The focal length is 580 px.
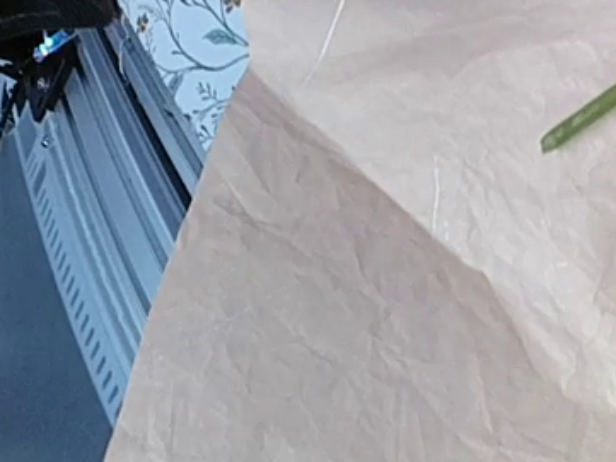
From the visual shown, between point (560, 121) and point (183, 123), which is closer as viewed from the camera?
point (560, 121)

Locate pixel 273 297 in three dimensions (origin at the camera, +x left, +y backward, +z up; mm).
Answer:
(12, -207, -24)

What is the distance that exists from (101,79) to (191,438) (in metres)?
0.285

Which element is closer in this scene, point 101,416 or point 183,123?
point 183,123

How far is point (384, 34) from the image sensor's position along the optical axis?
0.718ft

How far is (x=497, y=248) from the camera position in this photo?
0.184 m

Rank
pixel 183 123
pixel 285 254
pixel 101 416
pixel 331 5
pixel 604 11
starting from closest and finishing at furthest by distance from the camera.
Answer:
1. pixel 604 11
2. pixel 285 254
3. pixel 331 5
4. pixel 183 123
5. pixel 101 416

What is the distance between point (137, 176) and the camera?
33.5 centimetres

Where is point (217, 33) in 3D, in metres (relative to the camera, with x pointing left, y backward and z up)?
(0.049, -0.294, 0.104)

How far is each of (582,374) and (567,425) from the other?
0.017 meters

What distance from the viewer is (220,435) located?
18.2 cm

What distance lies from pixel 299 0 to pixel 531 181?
0.138 metres

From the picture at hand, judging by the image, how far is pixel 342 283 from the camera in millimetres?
206

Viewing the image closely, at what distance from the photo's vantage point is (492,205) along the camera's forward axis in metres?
0.186

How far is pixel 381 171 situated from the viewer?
0.708ft

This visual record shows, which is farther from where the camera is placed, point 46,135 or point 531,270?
point 46,135

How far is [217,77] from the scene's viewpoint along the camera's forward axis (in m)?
0.290

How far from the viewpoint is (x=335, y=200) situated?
0.222 meters

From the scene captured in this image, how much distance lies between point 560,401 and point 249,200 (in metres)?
0.137

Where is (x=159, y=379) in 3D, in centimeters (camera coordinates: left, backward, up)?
(5.2, -19.2, -5.1)

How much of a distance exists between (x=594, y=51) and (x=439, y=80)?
0.058 meters

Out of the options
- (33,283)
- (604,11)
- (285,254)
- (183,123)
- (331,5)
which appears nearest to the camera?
(604,11)

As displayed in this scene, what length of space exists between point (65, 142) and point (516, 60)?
0.338 meters
